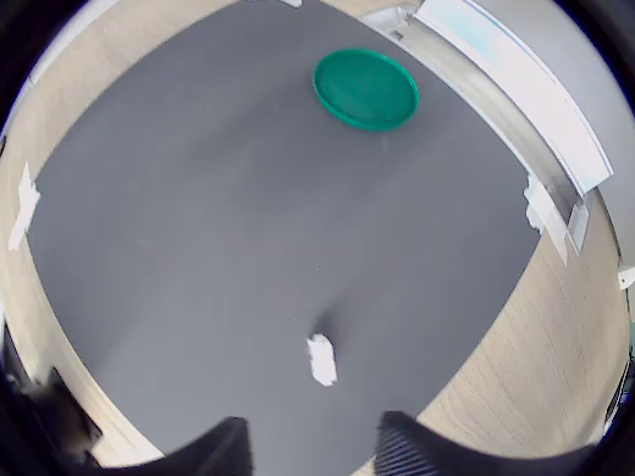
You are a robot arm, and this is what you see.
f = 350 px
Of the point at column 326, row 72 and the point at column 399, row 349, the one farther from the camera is the point at column 326, row 72.
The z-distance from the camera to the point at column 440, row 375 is 8.3 in.
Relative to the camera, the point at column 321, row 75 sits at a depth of 9.6 in.
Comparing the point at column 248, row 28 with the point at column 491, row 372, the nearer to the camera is the point at column 491, row 372.
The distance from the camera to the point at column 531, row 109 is 11.4 in.
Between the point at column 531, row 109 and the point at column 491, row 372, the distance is 11.6 in.
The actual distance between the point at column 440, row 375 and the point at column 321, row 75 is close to 9.6 in.
